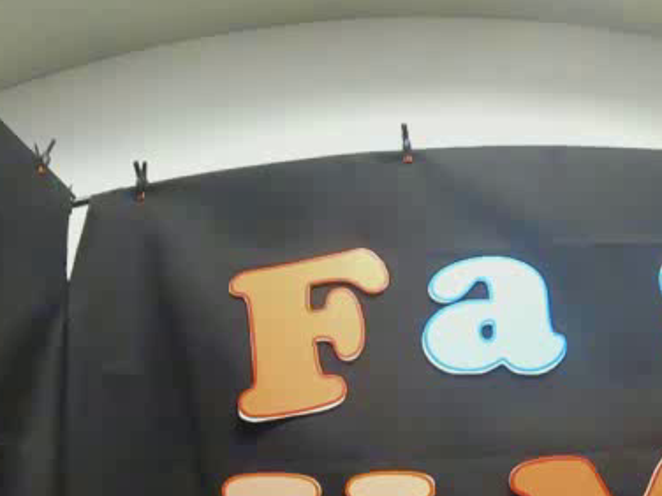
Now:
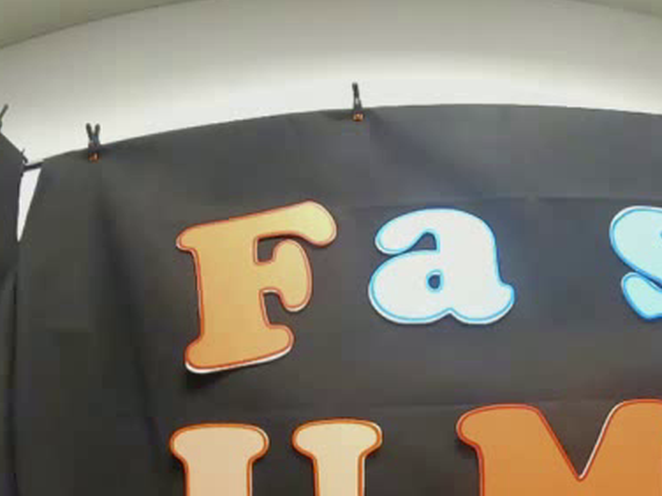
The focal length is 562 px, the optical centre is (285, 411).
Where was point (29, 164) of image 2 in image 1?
[77, 201]
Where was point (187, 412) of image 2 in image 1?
[240, 460]
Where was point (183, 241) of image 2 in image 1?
[236, 287]
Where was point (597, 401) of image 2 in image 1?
[646, 451]
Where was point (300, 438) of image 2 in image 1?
[353, 489]
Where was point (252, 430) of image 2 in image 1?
[305, 479]
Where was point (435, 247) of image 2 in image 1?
[488, 295]
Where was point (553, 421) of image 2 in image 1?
[603, 471]
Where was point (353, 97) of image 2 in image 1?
[402, 138]
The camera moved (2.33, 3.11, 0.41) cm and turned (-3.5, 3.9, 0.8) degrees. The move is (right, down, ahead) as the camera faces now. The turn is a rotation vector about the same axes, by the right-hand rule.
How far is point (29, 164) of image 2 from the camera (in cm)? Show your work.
In image 1: (77, 201)
Lens distortion: too large to triangulate
Depth ≈ 98.0 cm
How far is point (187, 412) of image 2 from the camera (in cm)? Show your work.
In image 1: (240, 460)
Lens distortion: too large to triangulate
Depth ≈ 84.8 cm
